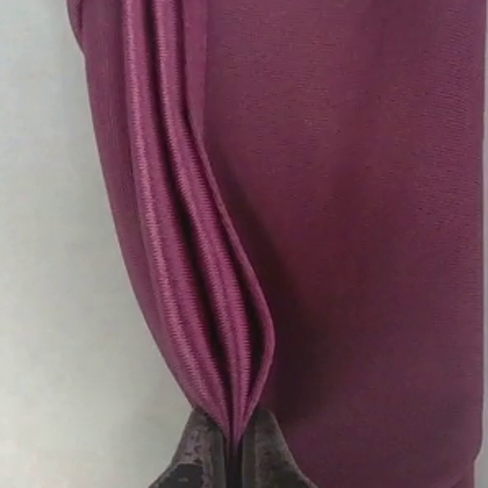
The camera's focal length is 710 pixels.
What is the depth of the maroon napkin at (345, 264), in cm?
15.4
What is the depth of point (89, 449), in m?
0.155
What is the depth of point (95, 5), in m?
0.143
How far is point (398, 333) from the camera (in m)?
0.152
